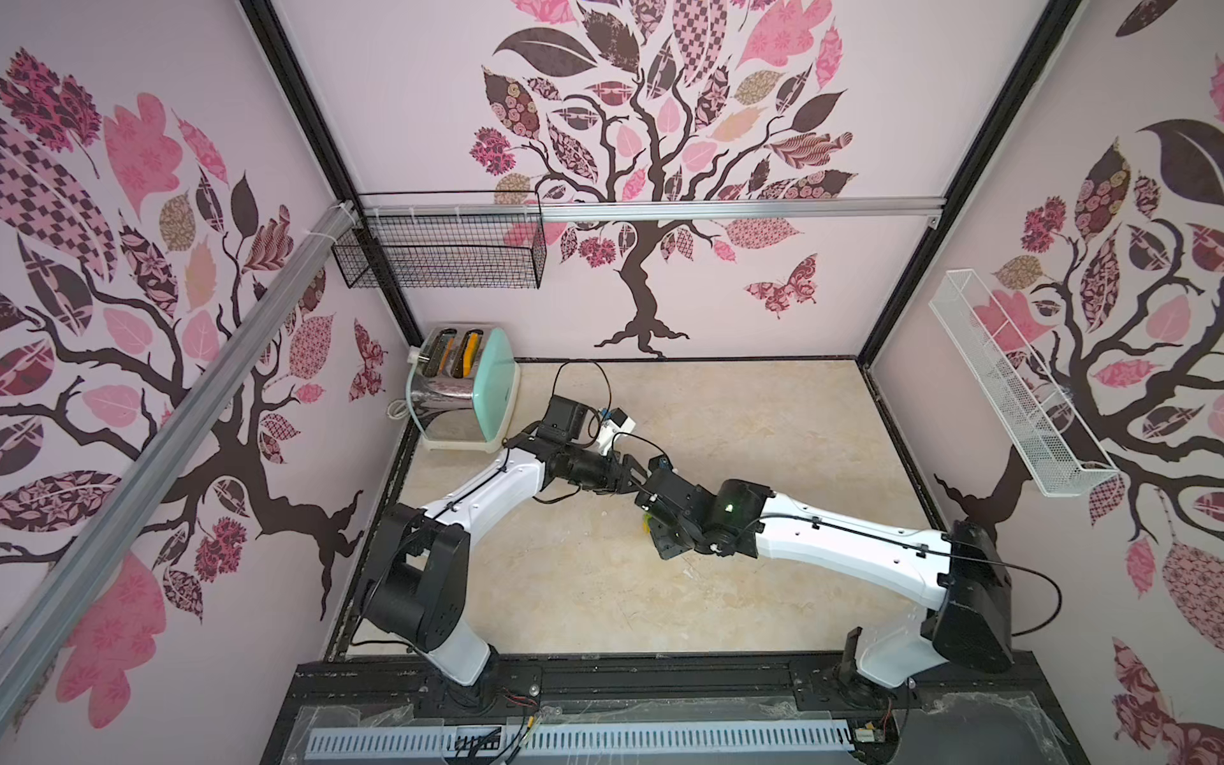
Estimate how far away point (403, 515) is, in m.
0.47
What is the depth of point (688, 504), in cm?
58.2
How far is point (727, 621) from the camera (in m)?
0.82
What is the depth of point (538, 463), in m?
0.62
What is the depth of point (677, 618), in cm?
83.0
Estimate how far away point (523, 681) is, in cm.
75.5
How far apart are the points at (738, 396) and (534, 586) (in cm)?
65.1
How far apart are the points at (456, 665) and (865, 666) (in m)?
0.54
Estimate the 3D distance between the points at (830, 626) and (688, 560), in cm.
27.3
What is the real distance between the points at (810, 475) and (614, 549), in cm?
46.8
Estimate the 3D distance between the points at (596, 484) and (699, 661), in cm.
35.3
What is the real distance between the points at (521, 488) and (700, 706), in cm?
47.5
